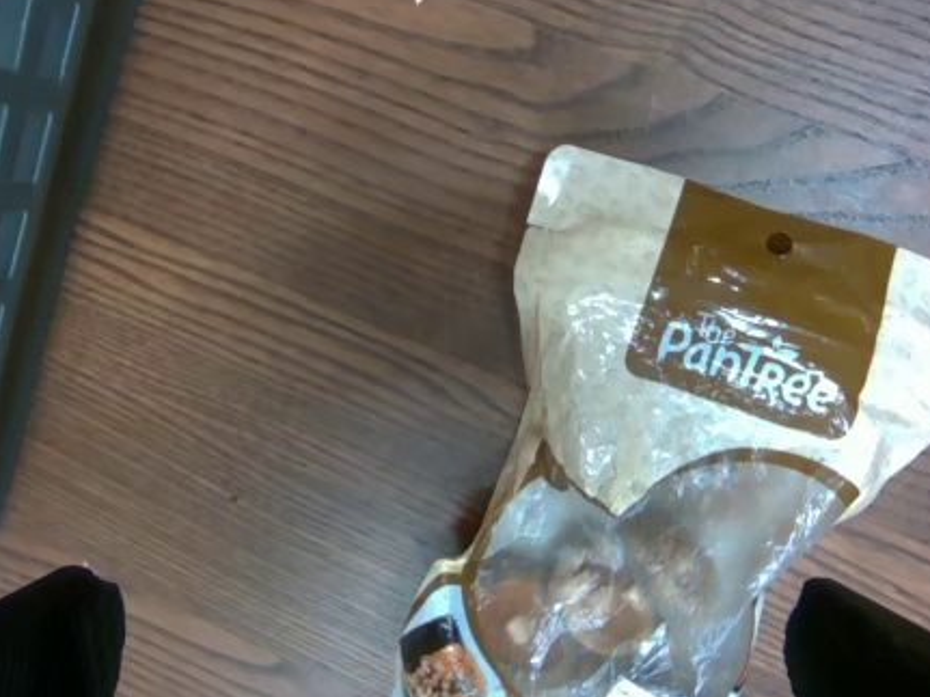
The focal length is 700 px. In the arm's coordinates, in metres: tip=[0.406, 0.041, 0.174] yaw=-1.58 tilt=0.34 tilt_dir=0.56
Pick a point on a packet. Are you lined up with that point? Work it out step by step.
Packet: pixel (758, 350)
Where the gripper would land: (527, 379)
Offset right in the picture: about 0.072 m
Offset up in the picture: about 0.018 m
Picture right, in the arm's axes = (cos(yaw), sin(yaw)) = (cos(-1.58), sin(-1.58)) = (-0.009, -1.000)
Picture up, in the arm's axes = (-sin(yaw), cos(yaw)) = (1.000, -0.009)
Move = offset right * picture right + offset up * picture up = 0.072 * (-0.009, -1.000) + 0.018 * (1.000, -0.009) = (0.017, -0.072) m
Goal = tip + move = (0.406, 0.041) + (0.017, -0.072) = (0.423, -0.031) m
Distance to move = sqrt(0.017^2 + (-0.072)^2) = 0.074 m
Lined up (within 0.02 m)? 0.074 >= 0.02, so no
